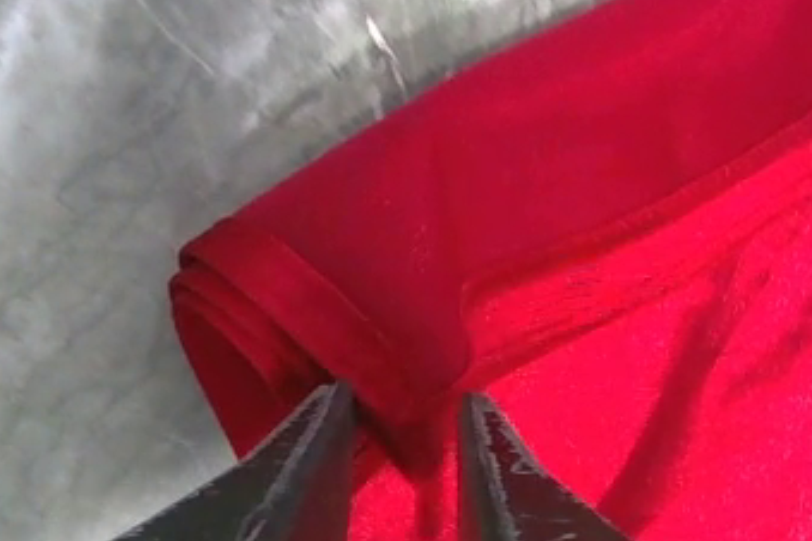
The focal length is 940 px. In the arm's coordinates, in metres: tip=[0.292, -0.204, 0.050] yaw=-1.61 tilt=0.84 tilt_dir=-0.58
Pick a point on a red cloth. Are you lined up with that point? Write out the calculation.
Red cloth: pixel (717, 226)
Going straight down, the gripper lands at: (350, 378)
Gap right in the picture ≈ 0.097 m
Gap up in the picture ≈ 0.021 m
Picture right, in the arm's axes = (cos(yaw), sin(yaw)) = (cos(-1.61), sin(-1.61)) = (-0.039, -0.999)
Picture up, in the arm's axes = (-sin(yaw), cos(yaw)) = (0.999, -0.039)
Move = gap right × picture right + gap up × picture up = 0.097 × (-0.039, -0.999) + 0.021 × (0.999, -0.039) = (0.017, -0.098) m
Target = tip + move = (0.292, -0.204) + (0.017, -0.098) = (0.309, -0.302) m
Length of the move = √(0.017² + (-0.098)²) = 0.099 m
Lined up (within 0.02 m)? 0.099 ≥ 0.02, so no
